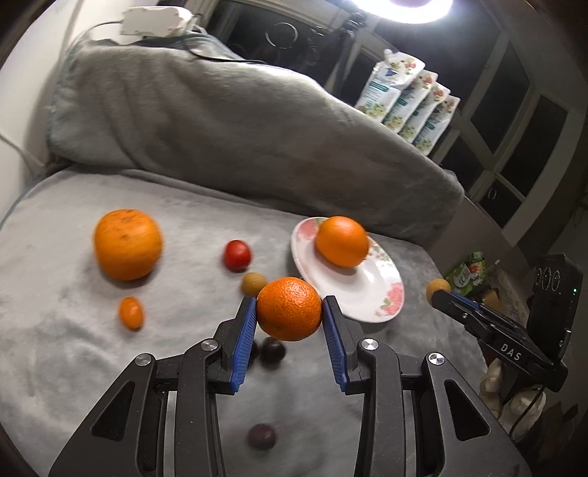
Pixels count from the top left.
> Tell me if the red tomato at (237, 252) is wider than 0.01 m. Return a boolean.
True
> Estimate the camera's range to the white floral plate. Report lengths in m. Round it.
The white floral plate sits about 0.30 m away.
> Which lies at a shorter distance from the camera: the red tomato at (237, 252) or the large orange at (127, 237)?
I'd say the large orange.
